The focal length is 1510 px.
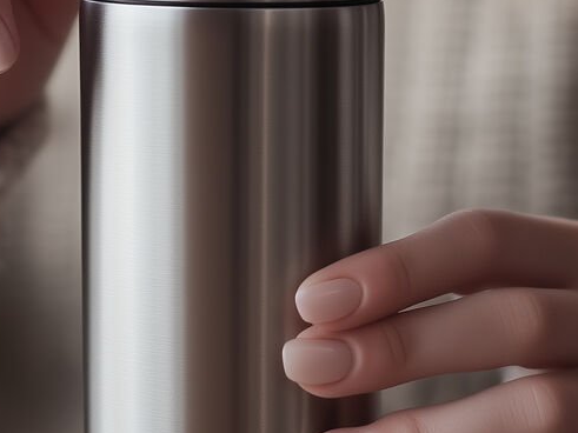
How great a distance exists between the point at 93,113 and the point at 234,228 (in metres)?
0.05

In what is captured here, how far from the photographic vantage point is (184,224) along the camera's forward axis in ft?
1.25

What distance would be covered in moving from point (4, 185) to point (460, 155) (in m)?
0.41

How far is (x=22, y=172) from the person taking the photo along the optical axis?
50 centimetres

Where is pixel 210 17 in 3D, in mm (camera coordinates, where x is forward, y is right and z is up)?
(368, -19, 49)

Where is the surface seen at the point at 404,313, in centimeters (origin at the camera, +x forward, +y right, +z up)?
(42, 3, -3)

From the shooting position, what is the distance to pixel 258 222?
383 mm

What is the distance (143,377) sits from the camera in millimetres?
396

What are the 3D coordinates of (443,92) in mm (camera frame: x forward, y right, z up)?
(858, 87, 70)

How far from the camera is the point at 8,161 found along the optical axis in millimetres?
494

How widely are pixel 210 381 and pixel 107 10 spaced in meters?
0.10

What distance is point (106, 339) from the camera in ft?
1.32

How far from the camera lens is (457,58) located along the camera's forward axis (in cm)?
86

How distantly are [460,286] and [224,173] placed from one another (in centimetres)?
9

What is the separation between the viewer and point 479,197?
86 cm

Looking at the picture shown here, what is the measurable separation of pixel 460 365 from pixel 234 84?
0.35 ft

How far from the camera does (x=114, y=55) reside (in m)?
0.38

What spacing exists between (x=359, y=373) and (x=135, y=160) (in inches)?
3.2
